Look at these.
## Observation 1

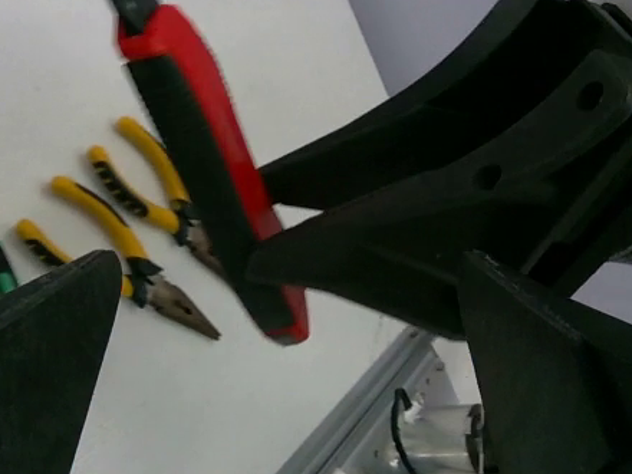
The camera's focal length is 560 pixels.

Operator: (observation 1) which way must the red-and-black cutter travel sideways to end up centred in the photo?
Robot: Right
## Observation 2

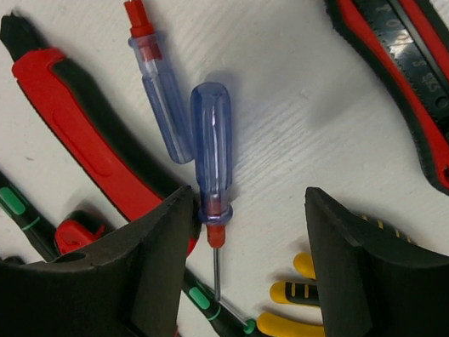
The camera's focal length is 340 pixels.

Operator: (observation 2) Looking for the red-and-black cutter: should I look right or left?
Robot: Right
